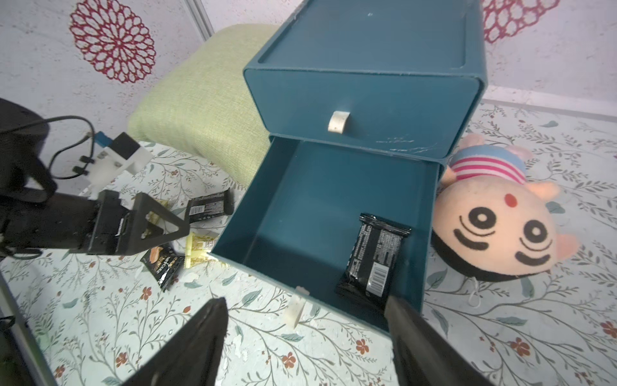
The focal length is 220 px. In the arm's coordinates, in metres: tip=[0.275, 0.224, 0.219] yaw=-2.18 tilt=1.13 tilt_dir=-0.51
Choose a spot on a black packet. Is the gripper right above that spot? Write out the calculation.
Black packet: pixel (365, 282)
Spot straight below the gripper: (342, 347)
Error right in the image: about 0.032 m
Error up in the image: about 0.045 m
Image right, in the arm's axes = (cos(yaw), sin(yaw)) = (cos(-2.18), sin(-2.18)) = (-0.572, -0.820)
Image up, in the arm's axes = (-sin(yaw), cos(yaw)) = (0.820, -0.572)
Move = error right * image right + error up * image up = 0.032 * (-0.572, -0.820) + 0.045 * (0.820, -0.572) = (0.019, -0.052) m
Target = tip + move = (0.275, 0.224) + (0.019, -0.052) = (0.294, 0.172) m
Length of the move = sqrt(0.019^2 + (-0.052)^2) = 0.055 m
Lined up (within 0.02 m)? 0.055 >= 0.02, so no
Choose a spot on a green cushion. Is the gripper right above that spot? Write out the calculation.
Green cushion: pixel (198, 114)
Spot straight below the gripper: (342, 347)
Error right in the image: about -0.205 m
Error up in the image: about 0.295 m
Image right, in the arm's axes = (cos(yaw), sin(yaw)) = (cos(-2.18), sin(-2.18)) = (-0.572, -0.820)
Image up, in the arm's axes = (-sin(yaw), cos(yaw)) = (0.820, -0.572)
Move = error right * image right + error up * image up = -0.205 * (-0.572, -0.820) + 0.295 * (0.820, -0.572) = (0.359, -0.001) m
Target = tip + move = (0.275, 0.224) + (0.359, -0.001) = (0.634, 0.223) m
Length of the move = sqrt(0.359^2 + (-0.001)^2) = 0.359 m
Lined up (within 0.02 m)? 0.359 >= 0.02, so no
